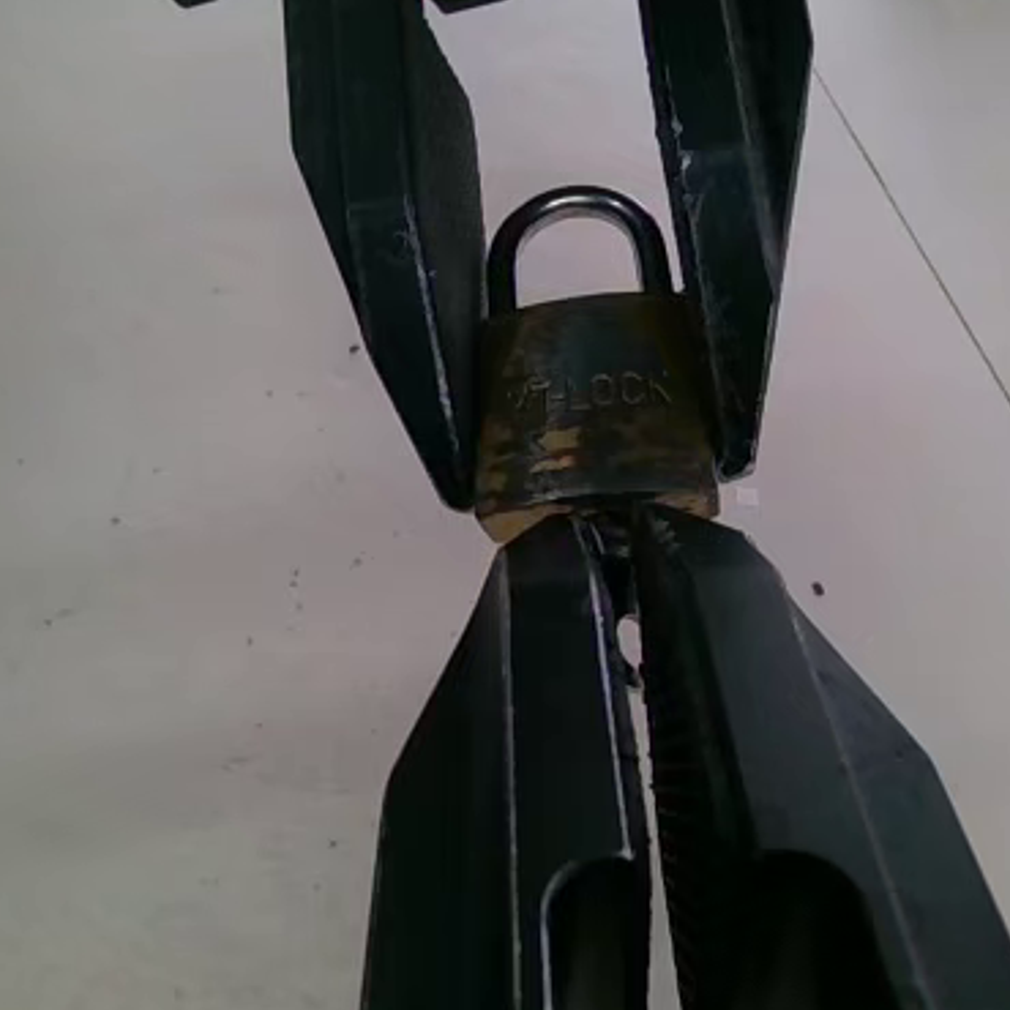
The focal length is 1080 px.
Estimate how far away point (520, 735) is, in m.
0.067
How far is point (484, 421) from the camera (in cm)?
10.4
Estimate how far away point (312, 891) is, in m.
0.178
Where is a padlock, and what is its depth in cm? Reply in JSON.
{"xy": [593, 410], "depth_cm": 9.9}
